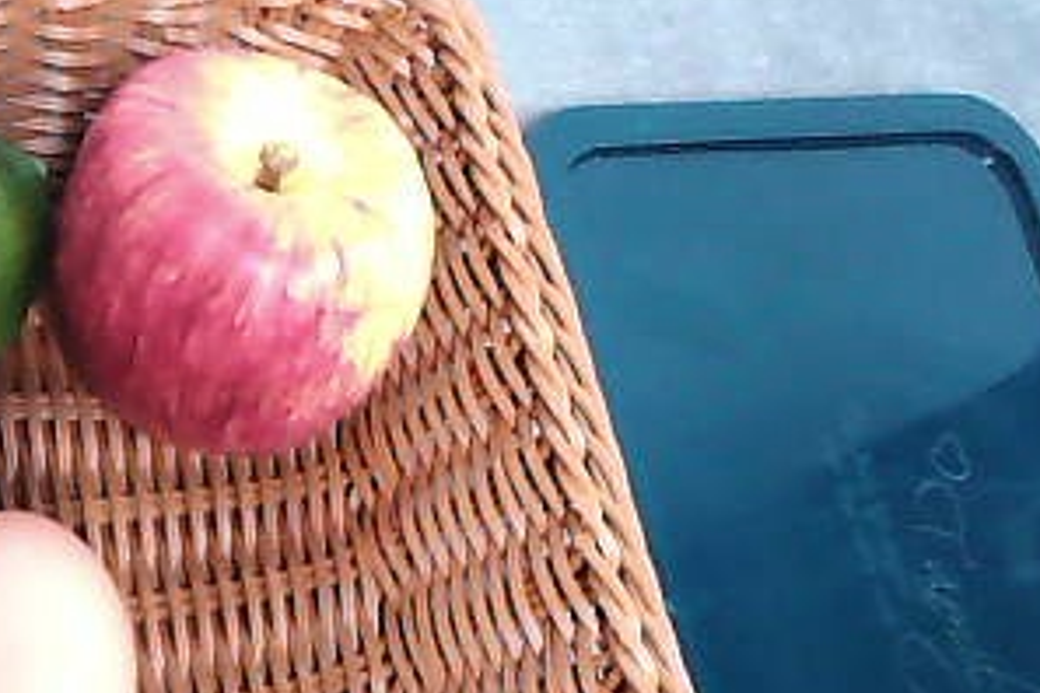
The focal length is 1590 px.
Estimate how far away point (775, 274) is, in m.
0.414
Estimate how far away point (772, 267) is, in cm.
41.4
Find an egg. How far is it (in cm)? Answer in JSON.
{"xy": [12, 631], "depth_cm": 27.0}
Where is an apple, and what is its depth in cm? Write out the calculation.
Location: (246, 229)
Endpoints: (168, 434), (314, 70)
Size in the image = √((314 - 168)² + (434 - 70)²) = 392 px
Actual size ≈ 7.4 cm
Depth = focal length × actual size / size in the image = 1590 × 7.4 / 392 = 30.0 cm
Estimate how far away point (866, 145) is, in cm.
44.0
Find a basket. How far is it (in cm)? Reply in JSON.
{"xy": [407, 649], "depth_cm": 32.9}
